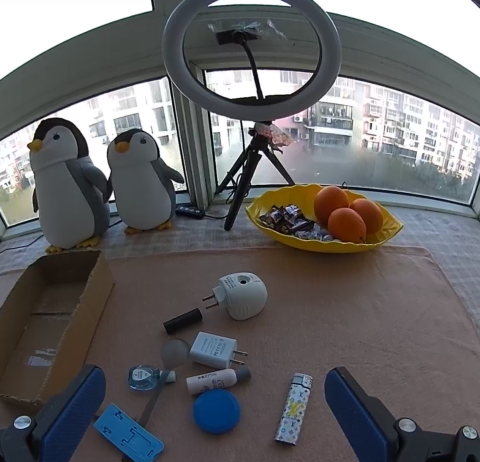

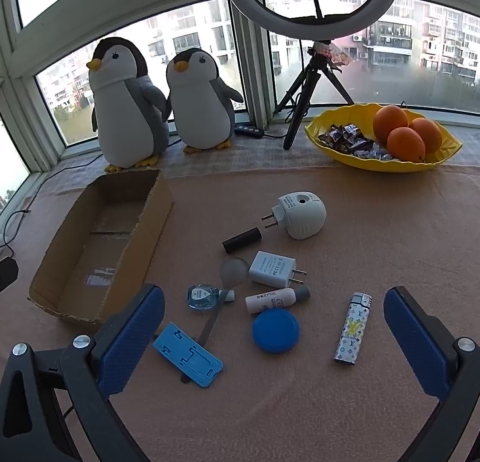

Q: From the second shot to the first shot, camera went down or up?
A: up
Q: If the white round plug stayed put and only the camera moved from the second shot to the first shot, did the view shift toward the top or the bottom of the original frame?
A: the top
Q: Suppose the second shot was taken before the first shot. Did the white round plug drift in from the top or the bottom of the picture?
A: the top
